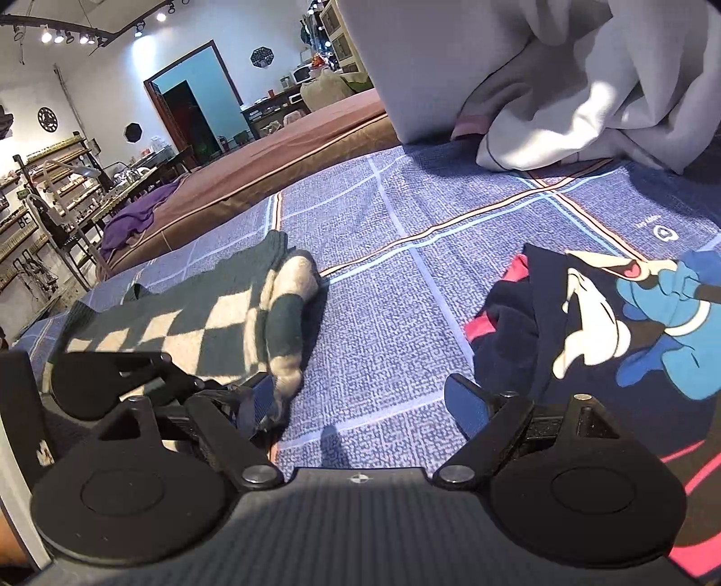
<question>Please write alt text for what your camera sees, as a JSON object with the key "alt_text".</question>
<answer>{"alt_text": "A robot gripper's view of crumpled clothes and fabric on a blue cloth, with a cluttered room behind."}</answer>
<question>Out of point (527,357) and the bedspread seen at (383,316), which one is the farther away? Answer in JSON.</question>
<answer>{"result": "bedspread seen at (383,316)"}</answer>
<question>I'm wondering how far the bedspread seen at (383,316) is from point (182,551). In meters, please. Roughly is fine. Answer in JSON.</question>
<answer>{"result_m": 0.20}</answer>
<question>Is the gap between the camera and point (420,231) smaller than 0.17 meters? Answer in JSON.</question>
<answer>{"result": false}</answer>
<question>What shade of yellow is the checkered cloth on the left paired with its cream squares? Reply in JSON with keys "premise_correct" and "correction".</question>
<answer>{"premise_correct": false, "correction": "The cream squares are paired with a dark grey-green, not yellow."}</answer>
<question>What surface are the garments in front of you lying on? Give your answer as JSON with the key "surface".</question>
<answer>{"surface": "a blue woven cloth with pale and coloured stripes"}</answer>
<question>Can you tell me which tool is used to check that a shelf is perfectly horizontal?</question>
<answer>A spirit level</answer>
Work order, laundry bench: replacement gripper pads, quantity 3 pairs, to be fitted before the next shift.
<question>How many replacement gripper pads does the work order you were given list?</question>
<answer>3 pairs</answer>
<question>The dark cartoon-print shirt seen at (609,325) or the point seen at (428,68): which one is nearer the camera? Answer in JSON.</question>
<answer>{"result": "dark cartoon-print shirt"}</answer>
